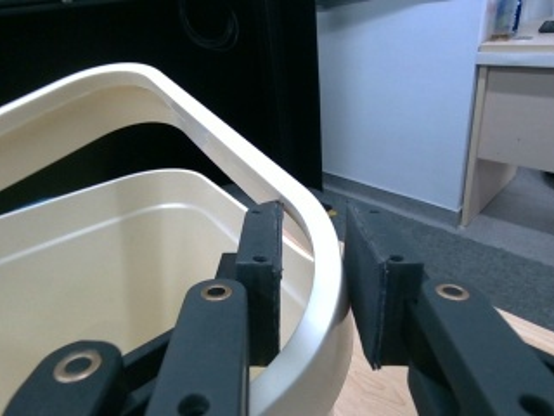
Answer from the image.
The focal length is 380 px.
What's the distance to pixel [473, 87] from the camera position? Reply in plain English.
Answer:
Roughly 1.30 metres.
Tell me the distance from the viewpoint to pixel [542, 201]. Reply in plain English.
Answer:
I'd estimate 1.64 metres.
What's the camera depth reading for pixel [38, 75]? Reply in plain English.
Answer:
1.12 metres from the camera.
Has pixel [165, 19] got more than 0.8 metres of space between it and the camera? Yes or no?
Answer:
yes
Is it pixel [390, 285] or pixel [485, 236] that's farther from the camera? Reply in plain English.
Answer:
The farther one is pixel [485, 236].
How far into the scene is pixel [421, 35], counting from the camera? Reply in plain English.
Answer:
Maybe 1.35 metres.
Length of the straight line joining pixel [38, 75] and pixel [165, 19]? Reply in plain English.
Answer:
About 0.46 metres.
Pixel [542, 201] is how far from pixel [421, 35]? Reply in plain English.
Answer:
I'd say 0.93 metres.
